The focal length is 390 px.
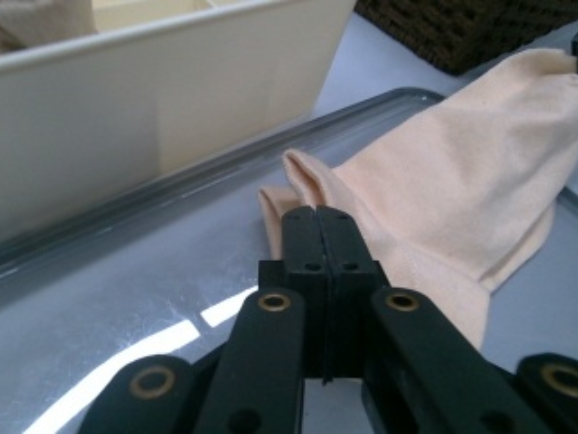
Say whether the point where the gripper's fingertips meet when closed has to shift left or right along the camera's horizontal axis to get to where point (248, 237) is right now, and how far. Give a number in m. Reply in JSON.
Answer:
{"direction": "left", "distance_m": 0.023}

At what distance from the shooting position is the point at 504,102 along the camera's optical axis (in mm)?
180

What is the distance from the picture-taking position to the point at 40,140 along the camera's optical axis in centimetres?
11.9

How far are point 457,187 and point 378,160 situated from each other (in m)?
0.035

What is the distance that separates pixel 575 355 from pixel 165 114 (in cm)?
19.4

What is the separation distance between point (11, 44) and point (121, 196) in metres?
0.068

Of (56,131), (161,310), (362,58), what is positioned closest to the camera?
(56,131)

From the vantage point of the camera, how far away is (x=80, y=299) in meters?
0.140

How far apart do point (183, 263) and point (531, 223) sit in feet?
0.501

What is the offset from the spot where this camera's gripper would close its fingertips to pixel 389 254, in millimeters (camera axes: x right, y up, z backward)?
(29, -5, -22)

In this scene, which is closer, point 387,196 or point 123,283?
point 123,283

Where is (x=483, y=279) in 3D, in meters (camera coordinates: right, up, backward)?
(0.084, -0.027, -0.172)

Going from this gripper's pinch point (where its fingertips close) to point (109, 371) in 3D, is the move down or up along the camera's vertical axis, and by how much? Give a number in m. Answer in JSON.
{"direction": "down", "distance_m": 0.044}

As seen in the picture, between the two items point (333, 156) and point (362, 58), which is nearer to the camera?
point (333, 156)

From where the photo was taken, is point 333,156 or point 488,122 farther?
point 333,156

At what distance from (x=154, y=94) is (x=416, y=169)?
110mm

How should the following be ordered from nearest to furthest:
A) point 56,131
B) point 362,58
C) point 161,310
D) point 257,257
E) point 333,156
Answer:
point 56,131, point 161,310, point 257,257, point 333,156, point 362,58

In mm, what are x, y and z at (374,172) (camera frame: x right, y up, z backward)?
(38, 20, -175)

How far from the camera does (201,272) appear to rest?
156 millimetres

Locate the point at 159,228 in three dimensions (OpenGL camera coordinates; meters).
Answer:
(-0.055, -0.005, -0.164)

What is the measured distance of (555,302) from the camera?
18.1cm

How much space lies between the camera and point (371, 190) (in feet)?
0.565

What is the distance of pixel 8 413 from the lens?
0.382 feet

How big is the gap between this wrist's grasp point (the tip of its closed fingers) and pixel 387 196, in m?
0.069

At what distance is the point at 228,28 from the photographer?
0.136 meters

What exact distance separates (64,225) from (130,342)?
56 mm

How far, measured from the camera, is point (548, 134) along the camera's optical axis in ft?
0.563
